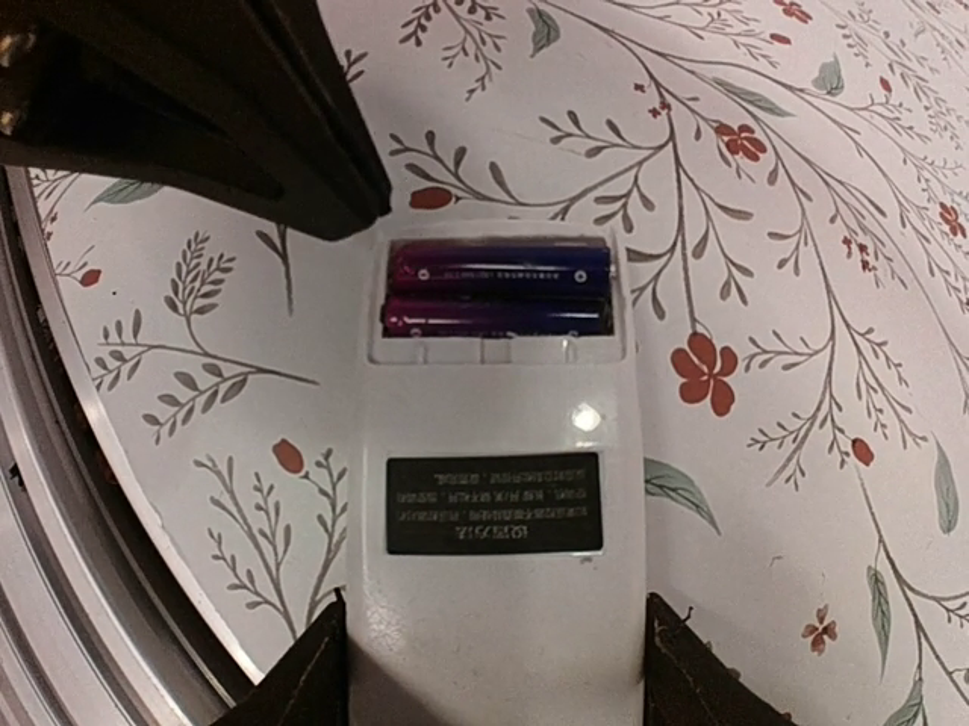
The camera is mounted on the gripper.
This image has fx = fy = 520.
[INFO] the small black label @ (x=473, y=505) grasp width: 0.016 metres
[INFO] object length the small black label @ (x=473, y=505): 0.037 metres
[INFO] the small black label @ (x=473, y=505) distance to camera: 0.086 metres
